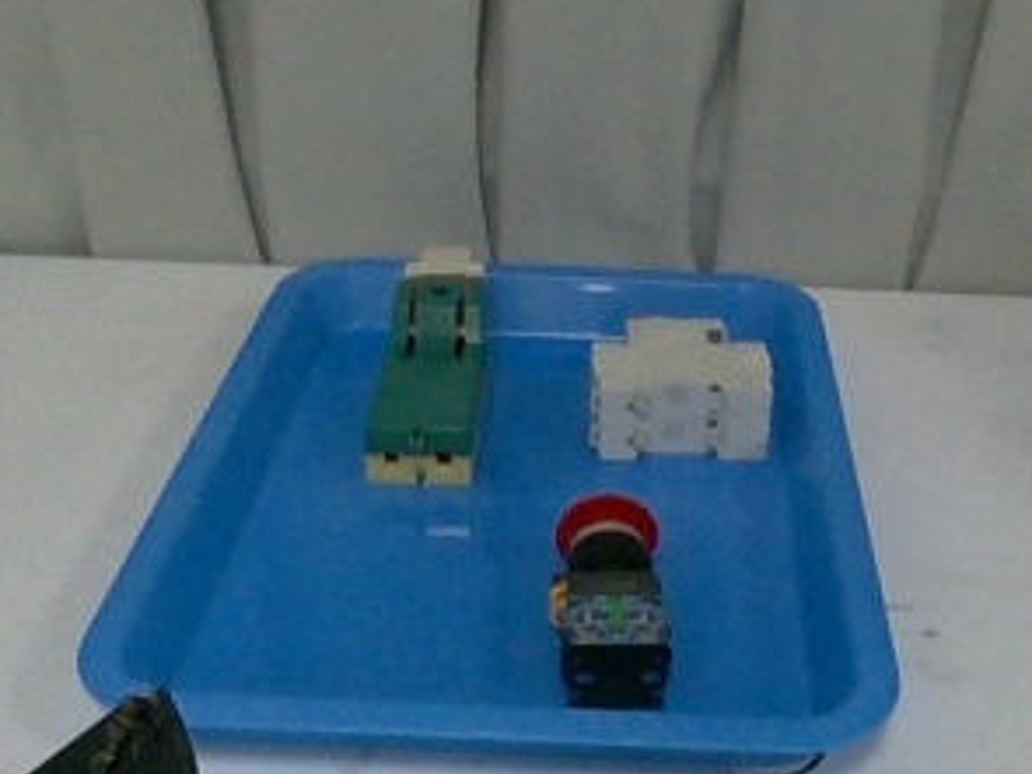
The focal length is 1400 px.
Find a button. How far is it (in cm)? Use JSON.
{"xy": [610, 593], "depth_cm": 47.2}
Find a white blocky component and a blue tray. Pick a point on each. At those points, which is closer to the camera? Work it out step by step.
White blocky component: pixel (676, 390), depth ~ 59.2 cm
Blue tray: pixel (257, 611), depth ~ 51.0 cm
Comparison: 51.0 < 59.2
Closer: blue tray
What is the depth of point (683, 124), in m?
0.689
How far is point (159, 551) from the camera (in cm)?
48.6
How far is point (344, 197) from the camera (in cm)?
71.4
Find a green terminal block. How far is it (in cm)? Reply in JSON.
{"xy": [432, 369], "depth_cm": 60.4}
